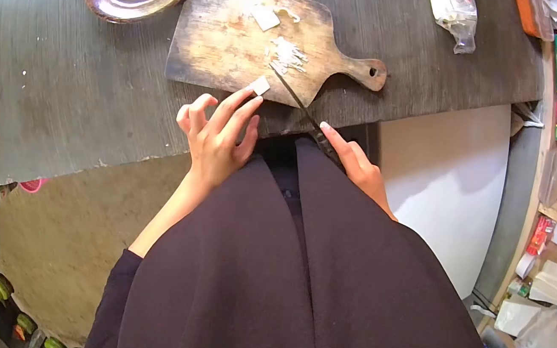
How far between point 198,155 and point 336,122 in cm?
21.0

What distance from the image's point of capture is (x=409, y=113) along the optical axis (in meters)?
0.410

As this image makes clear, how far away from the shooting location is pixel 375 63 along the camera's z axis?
0.360m

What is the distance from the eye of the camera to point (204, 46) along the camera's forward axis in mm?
314

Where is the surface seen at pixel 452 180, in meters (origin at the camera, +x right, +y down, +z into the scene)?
(0.466, 0.030, 0.597)

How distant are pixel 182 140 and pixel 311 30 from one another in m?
0.245

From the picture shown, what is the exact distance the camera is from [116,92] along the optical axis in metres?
0.325

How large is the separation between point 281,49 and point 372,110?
0.175 meters

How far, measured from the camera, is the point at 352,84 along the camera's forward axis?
375 mm

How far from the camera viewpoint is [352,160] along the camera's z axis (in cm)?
32.3

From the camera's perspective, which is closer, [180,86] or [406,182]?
[180,86]

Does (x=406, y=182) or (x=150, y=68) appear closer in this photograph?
(x=150, y=68)

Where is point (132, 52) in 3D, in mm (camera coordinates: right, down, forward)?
(-214, -173, 310)

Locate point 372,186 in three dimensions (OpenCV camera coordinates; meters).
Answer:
(0.120, 0.018, 0.323)

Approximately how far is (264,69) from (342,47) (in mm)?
130

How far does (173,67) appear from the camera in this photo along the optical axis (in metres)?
0.315

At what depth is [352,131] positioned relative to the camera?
665 millimetres

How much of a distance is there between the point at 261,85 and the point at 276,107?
1.83 inches

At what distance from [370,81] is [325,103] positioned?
7.9 cm

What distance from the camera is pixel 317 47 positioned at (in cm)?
33.7
